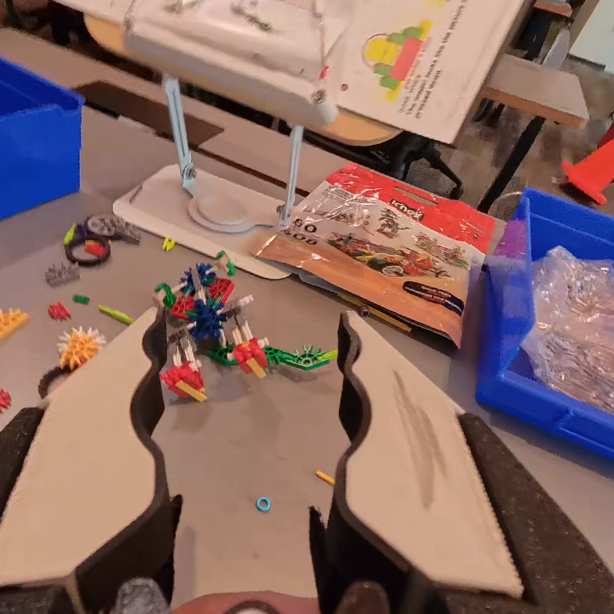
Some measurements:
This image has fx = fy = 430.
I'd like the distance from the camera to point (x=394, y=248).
Point (x=394, y=248) sits about 22.9 inches away.
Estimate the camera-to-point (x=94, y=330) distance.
The depth is 13.9 inches.
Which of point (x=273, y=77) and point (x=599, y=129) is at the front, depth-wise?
Point (x=273, y=77), by the look of it.
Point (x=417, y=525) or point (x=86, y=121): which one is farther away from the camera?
Point (x=86, y=121) is the more distant one.
